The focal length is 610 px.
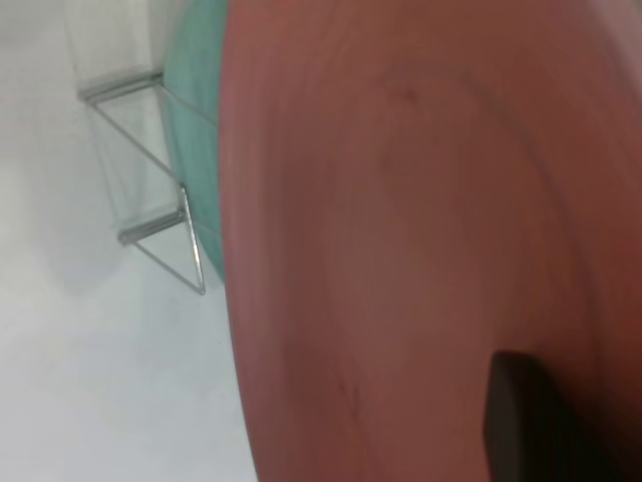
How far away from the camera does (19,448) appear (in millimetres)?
378

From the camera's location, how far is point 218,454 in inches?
19.36

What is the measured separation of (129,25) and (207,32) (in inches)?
2.26

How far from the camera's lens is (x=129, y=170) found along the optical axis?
352 mm

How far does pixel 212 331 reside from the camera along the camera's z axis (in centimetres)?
43.8

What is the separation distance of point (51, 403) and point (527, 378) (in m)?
0.34

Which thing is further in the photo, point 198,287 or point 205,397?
point 205,397

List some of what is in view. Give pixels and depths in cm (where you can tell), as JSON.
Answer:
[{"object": "plate", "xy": [402, 231]}, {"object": "rack", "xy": [154, 227], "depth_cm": 37.6}]

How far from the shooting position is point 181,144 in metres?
0.35

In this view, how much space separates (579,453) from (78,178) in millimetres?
306

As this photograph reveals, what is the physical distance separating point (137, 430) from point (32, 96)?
23.9 centimetres

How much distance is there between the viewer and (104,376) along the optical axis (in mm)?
396

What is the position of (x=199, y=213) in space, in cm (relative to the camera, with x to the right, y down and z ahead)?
(-7.0, -2.0, 36.9)

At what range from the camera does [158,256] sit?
1.268 feet

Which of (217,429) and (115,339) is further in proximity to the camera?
(217,429)

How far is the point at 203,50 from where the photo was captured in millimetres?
300

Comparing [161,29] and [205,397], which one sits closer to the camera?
[161,29]

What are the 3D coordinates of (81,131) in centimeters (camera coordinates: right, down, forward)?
(-12.4, -6.1, 32.7)
